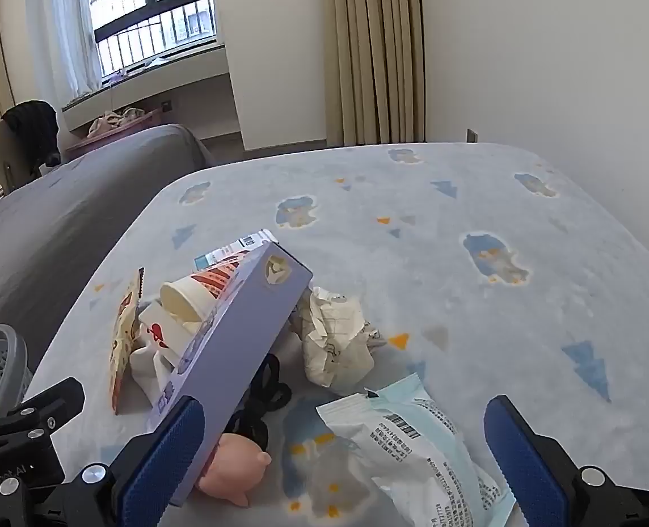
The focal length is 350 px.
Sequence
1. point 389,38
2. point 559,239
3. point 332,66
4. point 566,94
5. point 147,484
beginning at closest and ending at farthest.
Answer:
point 147,484
point 559,239
point 566,94
point 389,38
point 332,66

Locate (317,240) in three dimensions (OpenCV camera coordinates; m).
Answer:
(-0.007, -0.024, 0.362)

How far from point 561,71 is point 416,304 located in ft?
2.19

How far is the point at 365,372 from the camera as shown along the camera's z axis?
0.673ft

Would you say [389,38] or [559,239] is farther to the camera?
[389,38]

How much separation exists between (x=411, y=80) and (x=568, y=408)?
1.81 meters

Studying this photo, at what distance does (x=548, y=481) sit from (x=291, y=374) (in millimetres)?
191

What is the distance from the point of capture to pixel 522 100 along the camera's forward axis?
2.376 feet

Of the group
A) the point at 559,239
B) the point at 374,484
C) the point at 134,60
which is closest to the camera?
the point at 374,484

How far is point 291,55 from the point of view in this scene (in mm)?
1683

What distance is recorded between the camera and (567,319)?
23.1cm

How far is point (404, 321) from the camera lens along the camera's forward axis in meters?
0.25

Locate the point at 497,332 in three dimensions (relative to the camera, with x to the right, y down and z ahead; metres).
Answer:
(0.128, 0.048, 0.232)

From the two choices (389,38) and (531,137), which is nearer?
(531,137)

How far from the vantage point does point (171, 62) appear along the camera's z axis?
1.85 m

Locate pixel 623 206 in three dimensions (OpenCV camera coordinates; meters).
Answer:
(0.494, -0.118, 0.420)

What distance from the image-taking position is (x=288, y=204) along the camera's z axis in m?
0.44

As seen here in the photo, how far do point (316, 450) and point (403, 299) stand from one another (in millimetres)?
141

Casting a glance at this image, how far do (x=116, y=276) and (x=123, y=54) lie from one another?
3.03 meters

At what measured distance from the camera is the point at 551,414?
0.558ft

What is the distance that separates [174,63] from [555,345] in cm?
242.9

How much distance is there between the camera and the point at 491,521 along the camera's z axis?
0.12 meters
